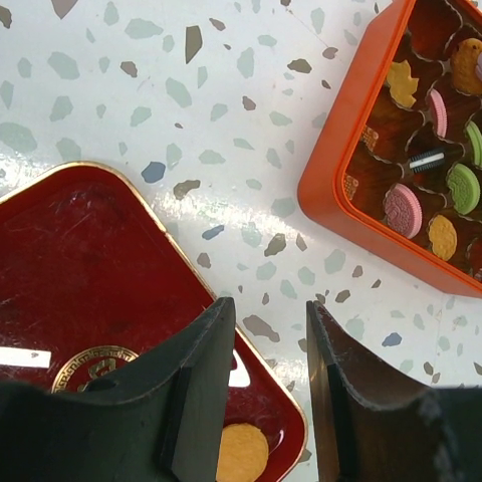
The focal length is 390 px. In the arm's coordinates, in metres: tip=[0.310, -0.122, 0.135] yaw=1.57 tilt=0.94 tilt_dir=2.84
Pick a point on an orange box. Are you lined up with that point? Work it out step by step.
Orange box: at (429, 27)
Going straight down, the gripper lands at: (207, 287)
Error right in the image ≈ 0.151 m
Error up in the image ≈ 0.189 m
Image right, in the arm's axes = (cos(yaw), sin(yaw)) = (cos(1.57), sin(1.57)) = (0.001, 1.000)
Image up, in the arm's axes = (-sin(yaw), cos(yaw)) = (-1.000, 0.001)
Move = error right × image right + error up × image up = 0.151 × (0.001, 1.000) + 0.189 × (-1.000, 0.001) = (-0.189, 0.151) m
Target = tip + move = (0.310, -0.122) + (-0.189, 0.151) = (0.121, 0.029) m
Distance to move = √((-0.189)² + 0.151²) = 0.242 m
Lined up (within 0.02 m)? 0.242 ≥ 0.02, so no
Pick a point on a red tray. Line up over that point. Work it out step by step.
Red tray: at (76, 275)
Going straight down, the gripper lands at: (207, 287)
Error right in the image ≈ -0.078 m
Error up in the image ≈ 0.008 m
Image right, in the arm's axes = (cos(yaw), sin(yaw)) = (cos(1.57), sin(1.57)) = (0.001, 1.000)
Image up, in the arm's axes = (-sin(yaw), cos(yaw)) = (-1.000, 0.001)
Move = error right × image right + error up × image up = -0.078 × (0.001, 1.000) + 0.008 × (-1.000, 0.001) = (-0.008, -0.078) m
Target = tip + move = (0.310, -0.122) + (-0.008, -0.078) = (0.302, -0.200) m
Distance to move = √((-0.008)² + (-0.078)²) = 0.078 m
Lined up already (within 0.02 m)? 0.078 ≥ 0.02, so no
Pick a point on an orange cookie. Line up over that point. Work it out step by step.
Orange cookie: at (469, 49)
Going straight down, the gripper lands at: (207, 287)
Error right in the image ≈ 0.176 m
Error up in the image ≈ 0.171 m
Image right, in the arm's axes = (cos(yaw), sin(yaw)) = (cos(1.57), sin(1.57)) = (0.001, 1.000)
Image up, in the arm's axes = (-sin(yaw), cos(yaw)) = (-1.000, 0.001)
Move = error right × image right + error up × image up = 0.176 × (0.001, 1.000) + 0.171 × (-1.000, 0.001) = (-0.171, 0.176) m
Target = tip + move = (0.310, -0.122) + (-0.171, 0.176) = (0.139, 0.054) m
Distance to move = √((-0.171)² + 0.176²) = 0.245 m
Lined up already (within 0.02 m)? 0.245 ≥ 0.02, so no
